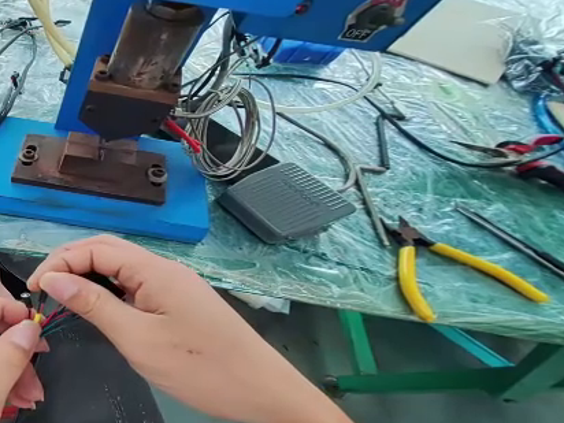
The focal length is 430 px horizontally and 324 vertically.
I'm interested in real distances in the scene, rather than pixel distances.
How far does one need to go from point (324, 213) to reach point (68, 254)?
27.2 cm

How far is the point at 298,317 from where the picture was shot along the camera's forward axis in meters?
1.41

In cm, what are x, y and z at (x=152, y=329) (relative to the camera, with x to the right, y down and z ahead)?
(-4.9, 6.9, 19.3)

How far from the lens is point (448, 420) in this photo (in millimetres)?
1438

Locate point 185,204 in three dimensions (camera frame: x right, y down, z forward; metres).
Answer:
(-0.068, -0.007, 0.381)

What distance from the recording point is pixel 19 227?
29.8cm

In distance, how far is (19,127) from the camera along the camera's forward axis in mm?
344

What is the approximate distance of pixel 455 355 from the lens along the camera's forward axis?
1609 mm

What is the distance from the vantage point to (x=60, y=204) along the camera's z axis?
318 millimetres

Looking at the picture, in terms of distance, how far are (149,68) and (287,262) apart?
0.25 m

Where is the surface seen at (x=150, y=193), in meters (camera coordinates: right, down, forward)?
(-0.091, -0.019, 0.355)

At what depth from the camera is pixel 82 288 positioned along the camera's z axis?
201 mm

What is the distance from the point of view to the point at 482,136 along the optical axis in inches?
27.63

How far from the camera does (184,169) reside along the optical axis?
15.63 inches

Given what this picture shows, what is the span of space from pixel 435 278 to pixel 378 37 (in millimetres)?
291
